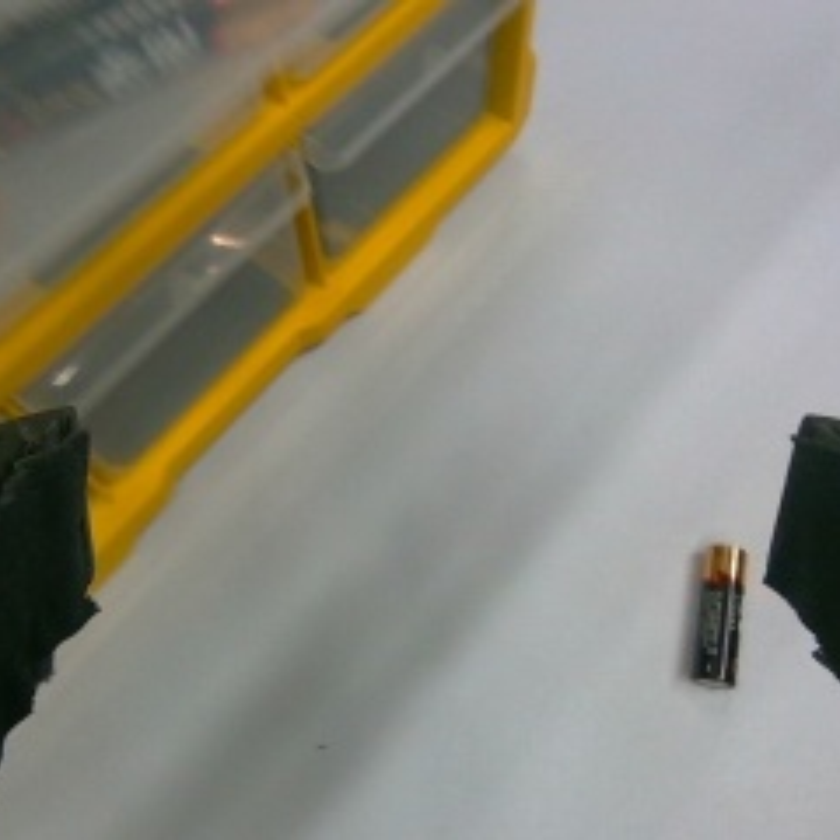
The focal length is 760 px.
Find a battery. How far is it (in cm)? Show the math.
Location: (722, 575)
Endpoints: (713, 683), (727, 544)
Apparent span = sqrt((727 - 713)^2 + (683 - 544)^2) = 140 px
Physical span ≈ 4.8 cm
Depth = focal length * physical span / apparent span = 760 * 4.8 / 140 = 26.1 cm
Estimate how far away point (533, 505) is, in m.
0.30
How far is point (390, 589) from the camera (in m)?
0.29
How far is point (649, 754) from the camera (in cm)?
25.7
